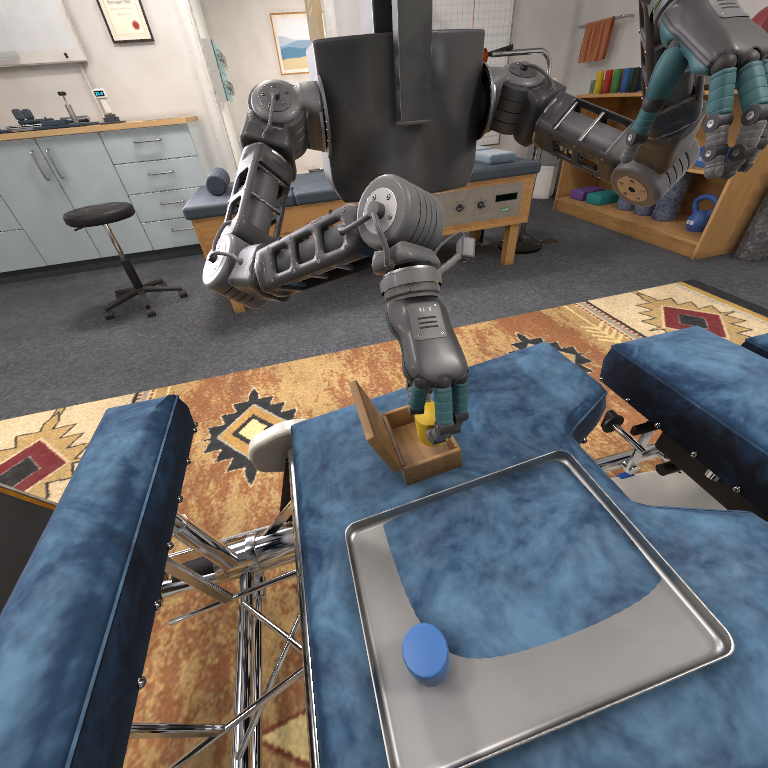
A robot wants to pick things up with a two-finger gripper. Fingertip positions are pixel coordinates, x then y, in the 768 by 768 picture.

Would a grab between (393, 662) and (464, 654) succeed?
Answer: Yes

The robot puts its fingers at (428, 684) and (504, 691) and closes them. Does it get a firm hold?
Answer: No

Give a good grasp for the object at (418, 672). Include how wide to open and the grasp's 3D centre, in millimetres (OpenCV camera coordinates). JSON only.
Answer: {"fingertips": [[399, 677], [457, 640]], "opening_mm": 61, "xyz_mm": [41, 251, 325]}

